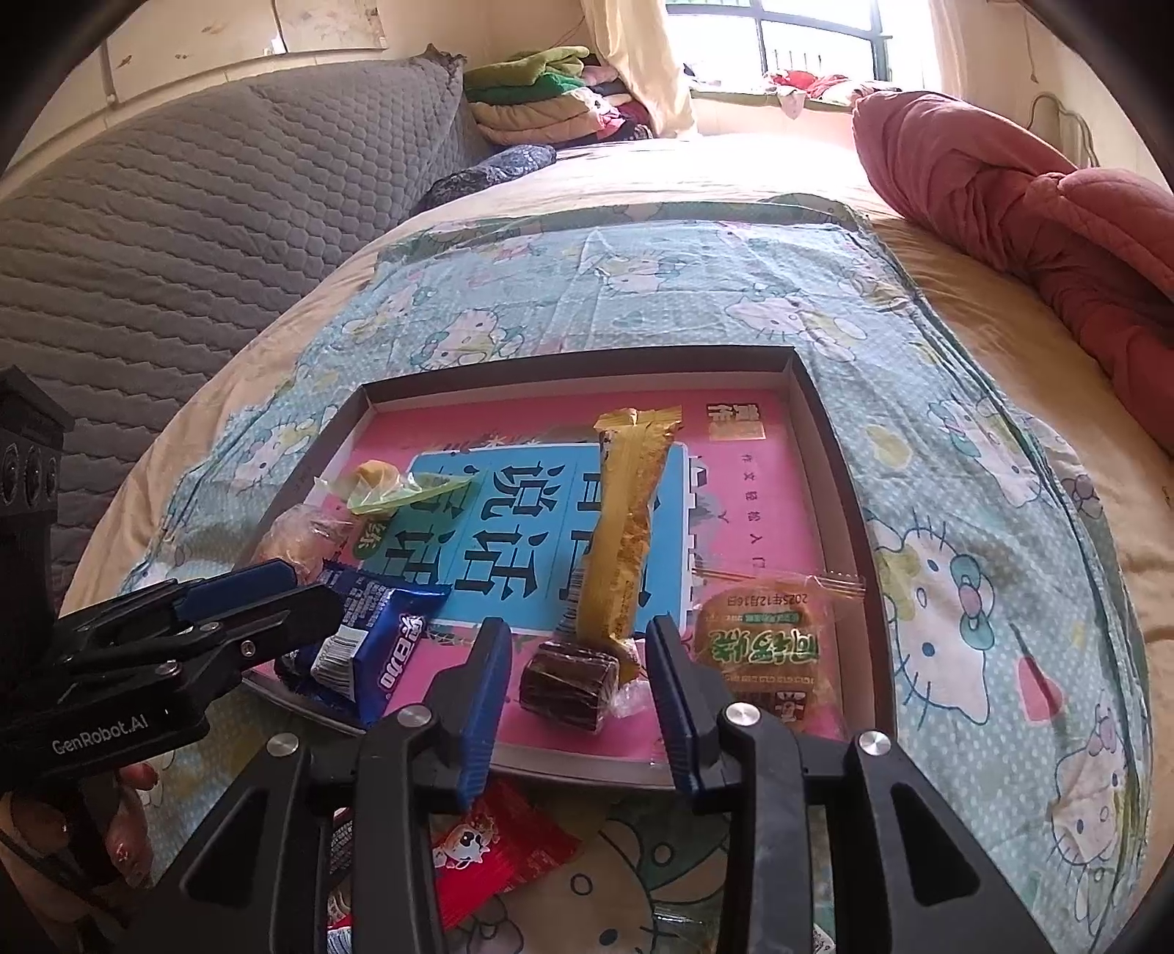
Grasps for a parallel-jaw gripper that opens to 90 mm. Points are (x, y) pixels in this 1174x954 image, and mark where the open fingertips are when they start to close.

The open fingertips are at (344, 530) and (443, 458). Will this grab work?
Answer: No

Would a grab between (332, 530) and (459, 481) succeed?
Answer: No

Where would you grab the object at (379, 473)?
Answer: [[383, 548], [403, 470]]

